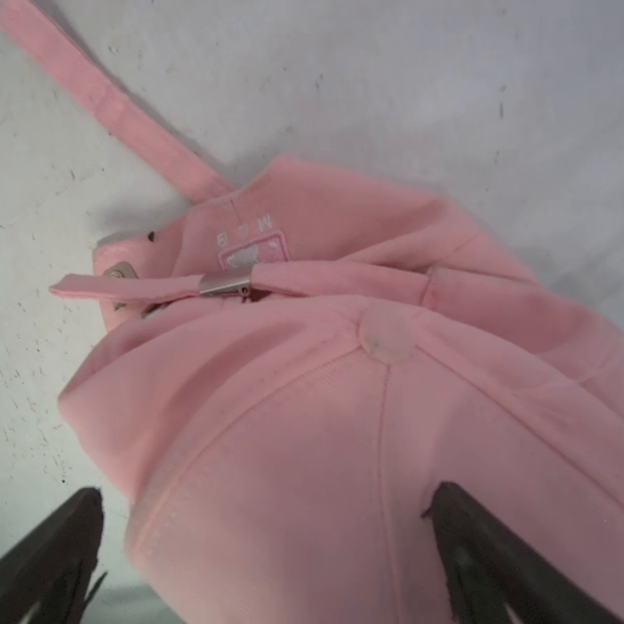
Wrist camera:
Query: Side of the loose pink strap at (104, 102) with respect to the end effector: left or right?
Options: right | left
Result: left
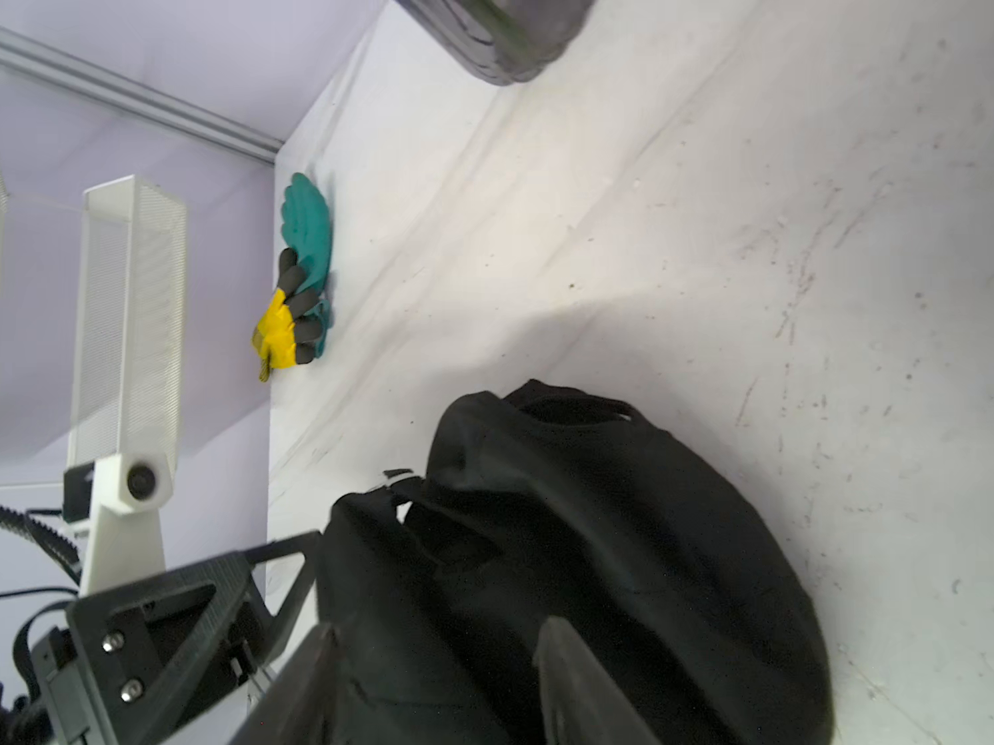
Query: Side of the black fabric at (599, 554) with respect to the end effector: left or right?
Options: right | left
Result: right
